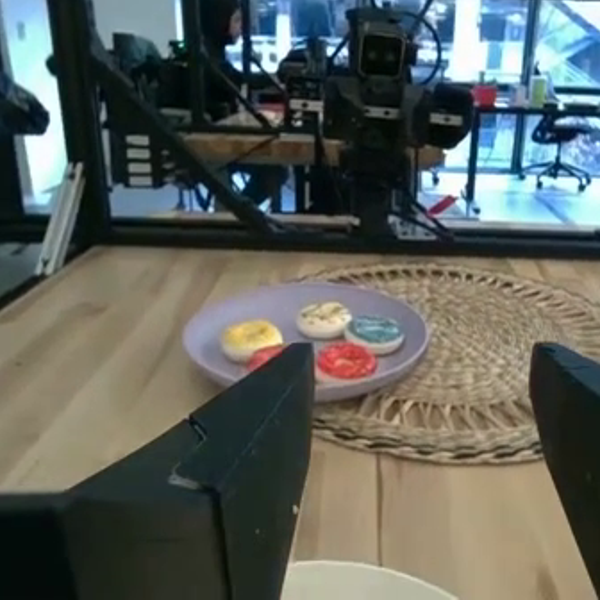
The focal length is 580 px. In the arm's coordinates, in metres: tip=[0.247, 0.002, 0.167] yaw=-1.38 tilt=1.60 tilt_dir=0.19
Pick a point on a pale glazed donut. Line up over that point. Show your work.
Pale glazed donut: at (249, 334)
Going straight down, the gripper lands: below the image
Gap right in the image ≈ -0.117 m
Gap up in the image ≈ 0.333 m
Image right, in the arm's axes = (cos(yaw), sin(yaw)) = (cos(-1.38), sin(-1.38)) = (0.190, -0.982)
Image up, in the arm's axes = (-sin(yaw), cos(yaw)) = (0.982, 0.190)
Move = gap right × image right + gap up × image up = -0.117 × (0.190, -0.982) + 0.333 × (0.982, 0.190) = (0.305, 0.178) m
Goal = tip + move = (0.247, 0.002) + (0.305, 0.178) = (0.552, 0.180) m
Distance to move = √(0.305² + 0.178²) = 0.353 m
Lined up already (within 0.02 m)? 0.353 ≥ 0.02, so no
